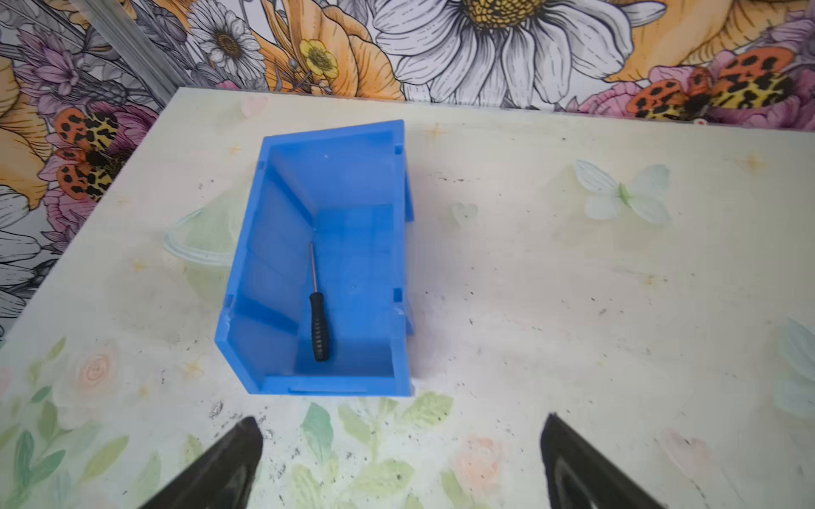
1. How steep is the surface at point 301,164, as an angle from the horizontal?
86°
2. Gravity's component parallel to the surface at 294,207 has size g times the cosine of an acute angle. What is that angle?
2°
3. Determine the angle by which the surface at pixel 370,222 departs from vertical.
90°
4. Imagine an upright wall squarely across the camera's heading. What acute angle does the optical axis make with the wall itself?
26°
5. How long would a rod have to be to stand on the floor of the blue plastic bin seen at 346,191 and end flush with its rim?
0.11 meters
